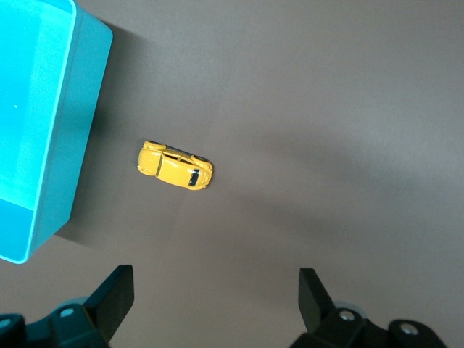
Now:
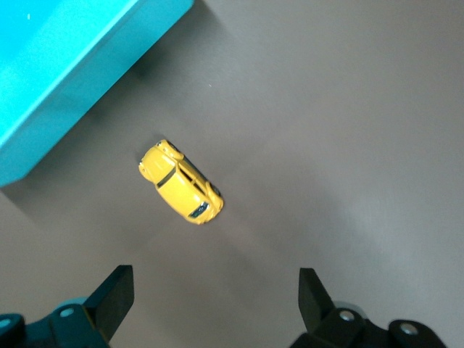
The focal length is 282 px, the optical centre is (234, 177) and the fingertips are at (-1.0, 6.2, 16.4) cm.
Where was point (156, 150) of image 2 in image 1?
[143, 151]
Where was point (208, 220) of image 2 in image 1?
[207, 182]
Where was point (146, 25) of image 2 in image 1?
[87, 69]
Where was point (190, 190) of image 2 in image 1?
[180, 166]
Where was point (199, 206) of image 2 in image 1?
[192, 174]
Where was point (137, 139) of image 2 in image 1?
[128, 151]
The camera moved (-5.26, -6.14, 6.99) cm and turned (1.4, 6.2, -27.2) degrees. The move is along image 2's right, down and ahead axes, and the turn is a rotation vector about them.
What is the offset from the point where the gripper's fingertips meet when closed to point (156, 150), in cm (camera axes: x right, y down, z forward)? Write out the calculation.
Match in image 1: (143, 151)
Lens distortion: small
Corrected for the turn = (143, 151) rotated by (-1.4, -6.2, 27.2) degrees = (131, 110)
Shift in y = 110 − 150 = -40 px
Pixels from centre = 110 − 177 = -67 px
Depth = (focal length × move down − pixels from centre × move ahead) ÷ shift = (282 × (-6.14) − (-67) × 6.99) ÷ (-40) = (-1731.48 − (-468.33)) ÷ (-40) = -1263.15 ÷ (-40) = 31.6 cm
Right of the camera = (x − centre x) × depth ÷ focal length = (156 − 234) × 31.6 ÷ 282 = -8.7 cm
Down from the camera = (y − centre y) × depth ÷ focal length = (150 − 177) × 31.6 ÷ 282 = -3.0 cm
From the fingertips = (right, down, depth) − fingertips = (-8.7, -3.0, 31.6) − (-1.0, 6.2, 16.4) = (-7.7, -9.2, 15.2) cm
Between the fingers? no
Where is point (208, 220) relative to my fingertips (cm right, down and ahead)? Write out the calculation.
Match in image 1: (207, 182)
Lens distortion: small
Corrected for the turn = (207, 182) rotated by (-1.4, -6.2, 27.2) degrees = (176, 168)
Shift in y = 168 − 220 = -52 px
Pixels from centre = 168 − 177 = -9 px
Depth = (focal length × move down − pixels from centre × move ahead) ÷ shift = (282 × (-6.14) − (-9) × 6.99) ÷ (-52) = (-1731.48 − (-62.91)) ÷ (-52) = -1668.57 ÷ (-52) = 32.1 cm
Right of the camera = (x − centre x) × depth ÷ focal length = (208 − 234) × 32.1 ÷ 282 = -3.0 cm
Down from the camera = (y − centre y) × depth ÷ focal length = (220 − 177) × 32.1 ÷ 282 = 4.9 cm
From the fingertips = (right, down, depth) − fingertips = (-3.0, 4.9, 32.1) − (-1.0, 6.2, 16.4) = (-2.0, -1.3, 15.7) cm
Between the fingers? no
